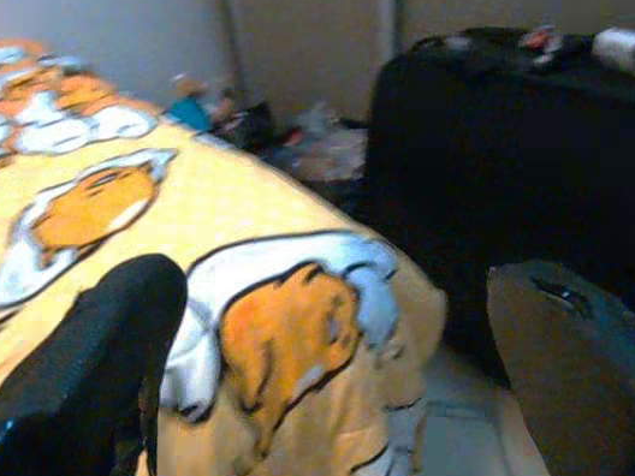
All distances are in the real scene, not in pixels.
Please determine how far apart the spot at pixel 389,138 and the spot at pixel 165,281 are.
81.8 centimetres
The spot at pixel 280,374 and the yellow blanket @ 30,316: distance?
20.7 centimetres
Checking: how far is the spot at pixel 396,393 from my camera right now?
53.0 centimetres
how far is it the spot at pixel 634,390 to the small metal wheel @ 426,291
no small metal wheel in this image
